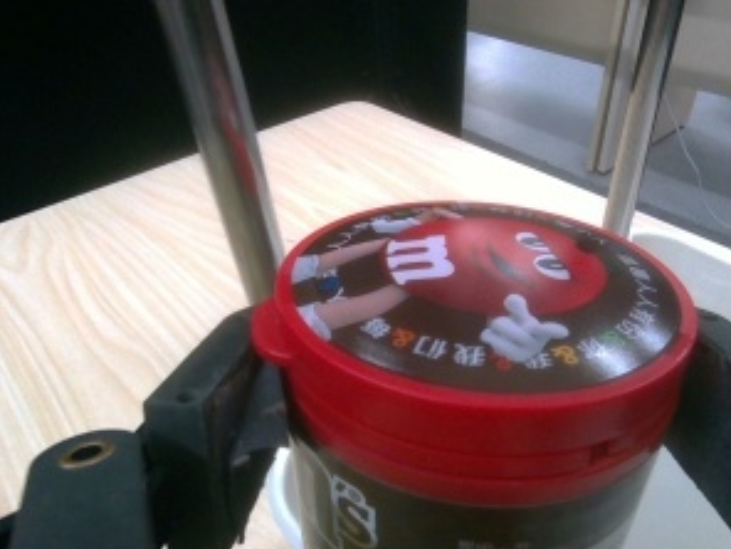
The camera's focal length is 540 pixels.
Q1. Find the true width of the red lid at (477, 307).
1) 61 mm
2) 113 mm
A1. 1)

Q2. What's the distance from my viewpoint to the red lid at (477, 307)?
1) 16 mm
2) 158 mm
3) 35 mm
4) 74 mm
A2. 4)

